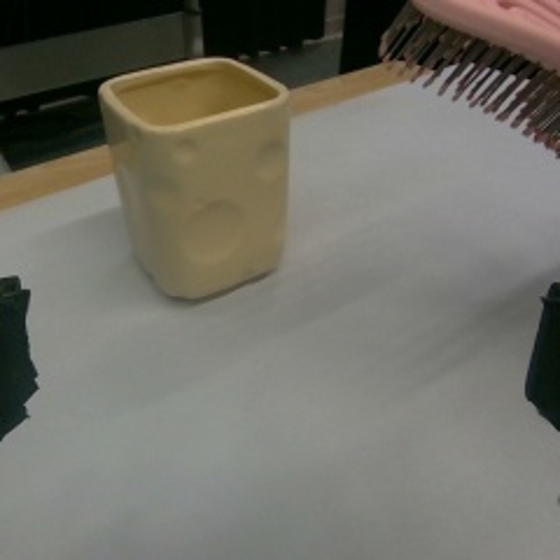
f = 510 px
Operator: How long do you think the cup is? Tell me briefly.
Robot: About 13.2 cm, I think.
Operator: gripper aperture needed for the cup? Answer in a sentence.
Robot: My estimate is 9.3 cm.
Operator: I'd like the distance from the camera to the cup. Answer in a sentence.
Robot: That's 25.2 cm.
Operator: How far is the pink plastic hairbrush near (528, 57) to the cup near (211, 192)? Answer in a sentence.
Robot: The distance is about 14.8 cm.
Operator: What's the distance from my viewpoint to the pink plastic hairbrush? Tell me briefly.
Robot: Roughly 13.5 cm from the viewpoint.
